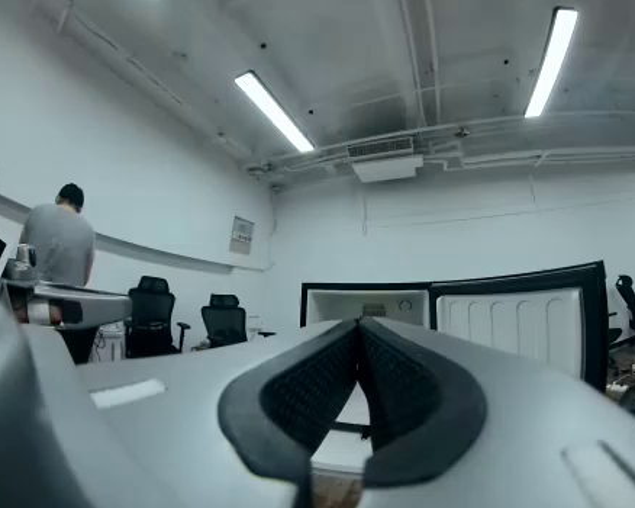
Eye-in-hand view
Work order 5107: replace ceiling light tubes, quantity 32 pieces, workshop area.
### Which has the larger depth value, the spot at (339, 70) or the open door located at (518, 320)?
the spot at (339, 70)

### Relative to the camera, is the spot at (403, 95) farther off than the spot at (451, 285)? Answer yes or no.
yes

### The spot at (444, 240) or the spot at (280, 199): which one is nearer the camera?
the spot at (444, 240)

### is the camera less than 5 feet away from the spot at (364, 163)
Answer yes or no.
no

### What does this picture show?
A wide-angle view past a dark gripper shows a white-walled room with an open fridge-like unit, black office chairs and a person in a grey shirt facing away.

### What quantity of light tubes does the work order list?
32 pieces

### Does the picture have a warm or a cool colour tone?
A cool, bluish tone

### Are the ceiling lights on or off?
They are on

